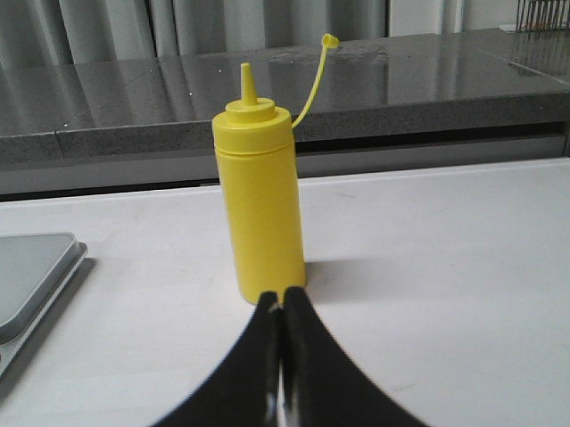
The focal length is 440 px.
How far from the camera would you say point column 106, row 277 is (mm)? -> 456 mm.
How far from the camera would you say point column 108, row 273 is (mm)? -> 464 mm.
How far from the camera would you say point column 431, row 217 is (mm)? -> 512 mm.
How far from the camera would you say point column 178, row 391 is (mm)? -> 326 mm.
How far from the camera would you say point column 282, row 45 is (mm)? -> 1174 mm.
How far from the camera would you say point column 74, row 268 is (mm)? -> 440 mm.
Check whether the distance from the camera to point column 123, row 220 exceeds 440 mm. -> Yes.
